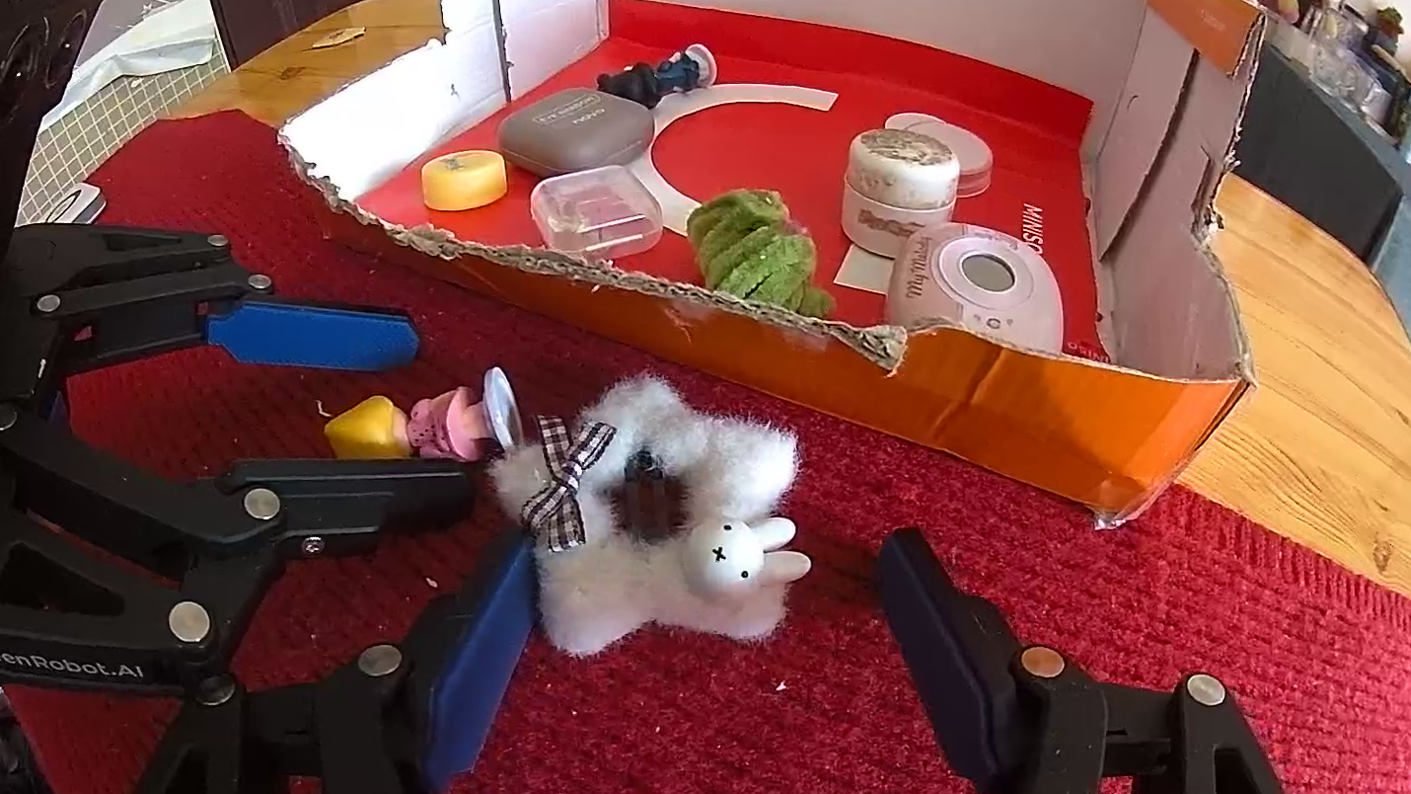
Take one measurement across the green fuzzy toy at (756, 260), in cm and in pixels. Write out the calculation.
Actual span ~ 2.6 cm
Opposite edges: (703, 278), (812, 242)
Span in pixels = sqrt((812 - 703)**2 + (278 - 242)**2) = 115 px
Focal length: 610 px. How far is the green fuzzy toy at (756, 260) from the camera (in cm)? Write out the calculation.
Depth = focal length * actual span / span in pixels = 610 * 2.6 / 115 = 13.8 cm
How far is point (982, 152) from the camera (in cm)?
20.6
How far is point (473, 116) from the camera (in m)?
0.237
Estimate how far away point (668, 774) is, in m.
0.092
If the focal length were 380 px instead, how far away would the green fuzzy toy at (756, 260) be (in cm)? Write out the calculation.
Depth = focal length * actual span / span in pixels = 380 * 2.6 / 115 = 8.6 cm
